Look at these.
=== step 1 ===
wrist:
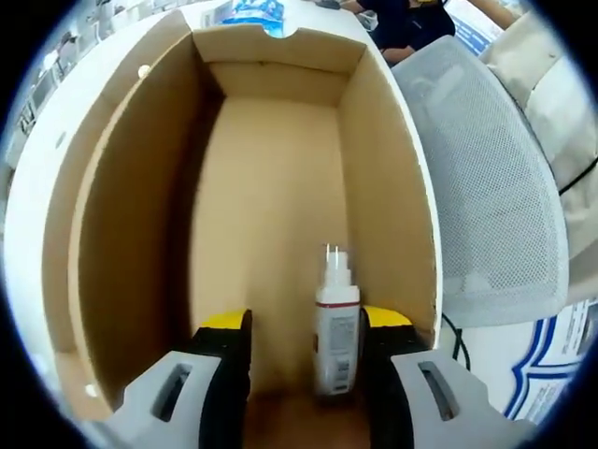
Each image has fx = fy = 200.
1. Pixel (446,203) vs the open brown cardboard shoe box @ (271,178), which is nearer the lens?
The open brown cardboard shoe box @ (271,178)
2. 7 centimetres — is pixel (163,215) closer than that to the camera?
No
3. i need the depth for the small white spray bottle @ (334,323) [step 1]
10.7 centimetres
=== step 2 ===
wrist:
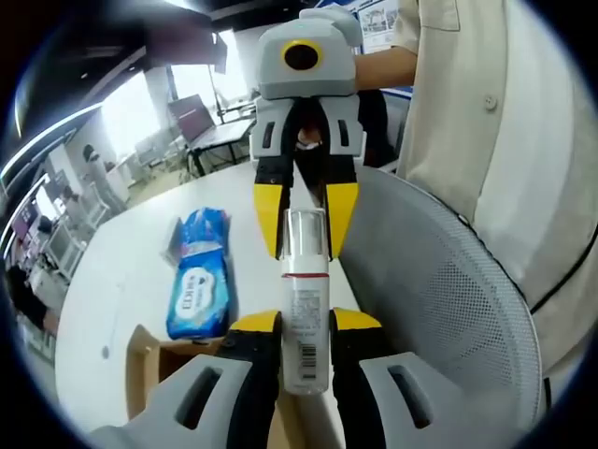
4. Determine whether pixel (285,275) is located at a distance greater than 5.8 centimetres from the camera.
Yes
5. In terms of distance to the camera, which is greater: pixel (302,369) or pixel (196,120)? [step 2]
Pixel (196,120)
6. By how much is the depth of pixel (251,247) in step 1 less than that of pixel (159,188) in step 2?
261.9 centimetres
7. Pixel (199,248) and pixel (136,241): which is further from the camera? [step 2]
Pixel (136,241)
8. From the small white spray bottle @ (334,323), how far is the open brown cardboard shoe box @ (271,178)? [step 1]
11.8 centimetres
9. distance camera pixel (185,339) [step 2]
22.6 centimetres
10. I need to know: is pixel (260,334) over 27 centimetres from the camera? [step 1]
No
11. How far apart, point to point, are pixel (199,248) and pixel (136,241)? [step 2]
37.0 centimetres
